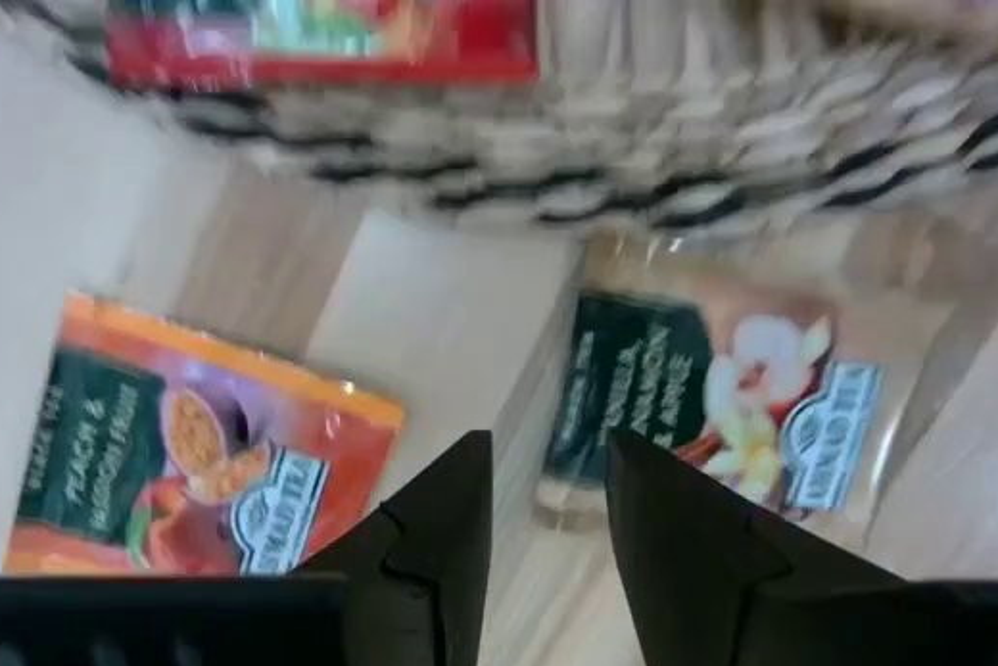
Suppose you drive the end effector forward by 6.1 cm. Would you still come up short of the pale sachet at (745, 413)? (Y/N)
N

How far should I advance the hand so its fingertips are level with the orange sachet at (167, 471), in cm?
2.1 cm

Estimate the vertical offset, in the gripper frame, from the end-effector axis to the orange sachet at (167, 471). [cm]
1.5 cm down

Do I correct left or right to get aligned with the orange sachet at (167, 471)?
left

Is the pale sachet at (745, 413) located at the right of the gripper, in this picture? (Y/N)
Y

